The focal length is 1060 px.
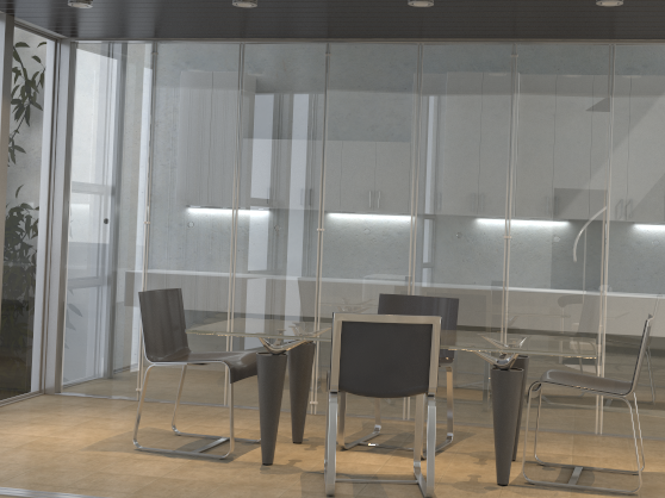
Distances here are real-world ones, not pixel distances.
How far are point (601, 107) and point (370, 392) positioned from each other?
9.83 feet

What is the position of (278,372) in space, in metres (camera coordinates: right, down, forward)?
(-0.30, 0.68, 5.91)

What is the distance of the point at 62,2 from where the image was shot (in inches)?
264

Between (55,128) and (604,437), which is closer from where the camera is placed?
(604,437)

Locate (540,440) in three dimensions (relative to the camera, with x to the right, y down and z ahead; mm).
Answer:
(1368, 1256, 6959)

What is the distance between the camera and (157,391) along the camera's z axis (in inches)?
311

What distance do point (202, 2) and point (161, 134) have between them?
5.23 ft

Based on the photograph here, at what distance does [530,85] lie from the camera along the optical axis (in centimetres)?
723

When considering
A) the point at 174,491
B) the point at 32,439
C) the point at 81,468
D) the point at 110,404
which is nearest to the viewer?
the point at 174,491

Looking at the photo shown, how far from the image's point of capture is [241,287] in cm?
778

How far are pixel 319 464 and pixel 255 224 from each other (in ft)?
7.38

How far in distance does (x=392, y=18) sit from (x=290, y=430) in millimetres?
2762

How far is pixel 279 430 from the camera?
22.9ft

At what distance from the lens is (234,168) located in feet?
25.6

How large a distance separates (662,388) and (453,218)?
5.96 ft

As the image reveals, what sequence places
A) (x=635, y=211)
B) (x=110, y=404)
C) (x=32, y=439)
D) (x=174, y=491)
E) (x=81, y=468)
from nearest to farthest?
(x=174, y=491) → (x=81, y=468) → (x=32, y=439) → (x=635, y=211) → (x=110, y=404)

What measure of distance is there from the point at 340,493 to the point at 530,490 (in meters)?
1.03

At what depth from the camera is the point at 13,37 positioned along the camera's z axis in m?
7.26

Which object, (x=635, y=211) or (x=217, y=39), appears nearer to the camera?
(x=635, y=211)

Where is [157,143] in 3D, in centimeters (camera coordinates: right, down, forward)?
(-129, -78, 787)

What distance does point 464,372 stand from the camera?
737 centimetres

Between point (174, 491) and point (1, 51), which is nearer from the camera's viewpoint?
point (174, 491)

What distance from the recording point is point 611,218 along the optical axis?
23.5ft
